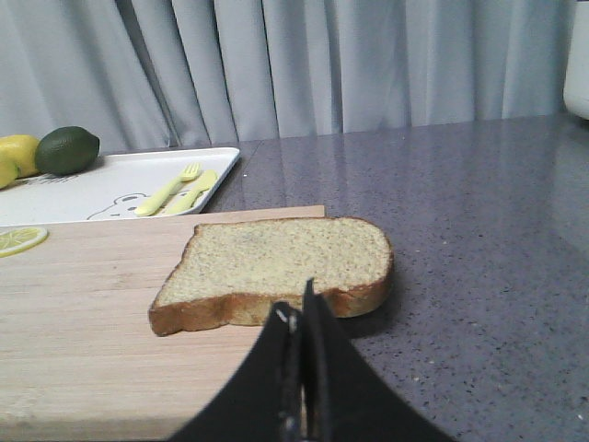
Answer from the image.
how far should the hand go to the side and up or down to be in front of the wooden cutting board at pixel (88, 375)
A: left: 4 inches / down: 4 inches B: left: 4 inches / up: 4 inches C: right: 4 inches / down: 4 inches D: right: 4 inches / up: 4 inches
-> A
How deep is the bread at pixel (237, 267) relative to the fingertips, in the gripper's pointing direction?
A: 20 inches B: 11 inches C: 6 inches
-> C
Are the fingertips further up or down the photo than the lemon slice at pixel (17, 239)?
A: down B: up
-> A
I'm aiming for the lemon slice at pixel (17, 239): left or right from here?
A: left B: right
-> A
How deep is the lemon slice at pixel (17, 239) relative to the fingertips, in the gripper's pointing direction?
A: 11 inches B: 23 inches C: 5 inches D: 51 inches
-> A
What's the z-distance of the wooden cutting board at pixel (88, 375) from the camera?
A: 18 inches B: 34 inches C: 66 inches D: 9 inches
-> D
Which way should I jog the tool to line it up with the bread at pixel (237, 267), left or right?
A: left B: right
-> A
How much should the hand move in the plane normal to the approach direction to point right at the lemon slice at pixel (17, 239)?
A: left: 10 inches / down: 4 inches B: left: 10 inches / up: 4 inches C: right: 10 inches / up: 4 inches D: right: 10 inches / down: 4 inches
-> A
